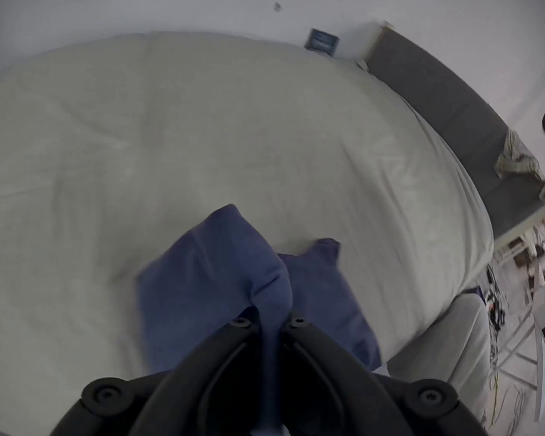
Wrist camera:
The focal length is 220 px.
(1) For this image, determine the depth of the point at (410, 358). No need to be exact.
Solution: That's 37 cm.
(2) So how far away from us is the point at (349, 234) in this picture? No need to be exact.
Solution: Maybe 36 cm.
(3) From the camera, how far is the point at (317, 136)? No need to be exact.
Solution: Estimated at 46 cm.
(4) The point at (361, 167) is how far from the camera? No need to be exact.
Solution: I'd say 46 cm.
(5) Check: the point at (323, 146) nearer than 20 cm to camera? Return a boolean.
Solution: false
